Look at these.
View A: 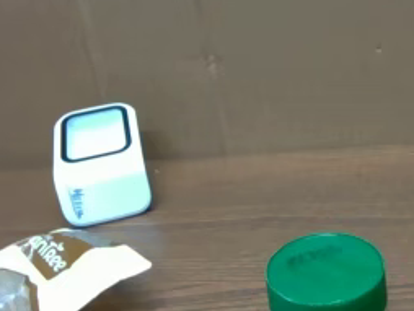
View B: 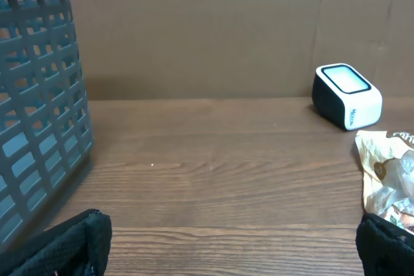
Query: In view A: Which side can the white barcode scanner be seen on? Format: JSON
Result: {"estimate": "left"}
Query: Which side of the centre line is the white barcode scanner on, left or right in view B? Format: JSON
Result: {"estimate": "right"}
